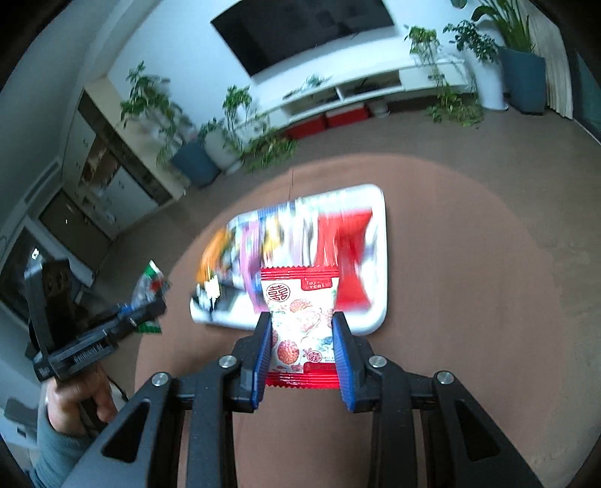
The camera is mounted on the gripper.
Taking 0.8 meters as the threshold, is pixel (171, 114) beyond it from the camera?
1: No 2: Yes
2
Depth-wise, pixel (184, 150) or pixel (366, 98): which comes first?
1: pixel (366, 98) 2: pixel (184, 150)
1
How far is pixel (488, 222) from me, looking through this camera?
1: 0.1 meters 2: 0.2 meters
2
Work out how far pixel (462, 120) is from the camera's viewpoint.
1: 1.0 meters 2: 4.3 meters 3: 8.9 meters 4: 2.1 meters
1
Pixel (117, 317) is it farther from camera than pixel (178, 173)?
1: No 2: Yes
1
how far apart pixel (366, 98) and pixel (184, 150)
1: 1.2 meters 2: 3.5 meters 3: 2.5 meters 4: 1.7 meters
4
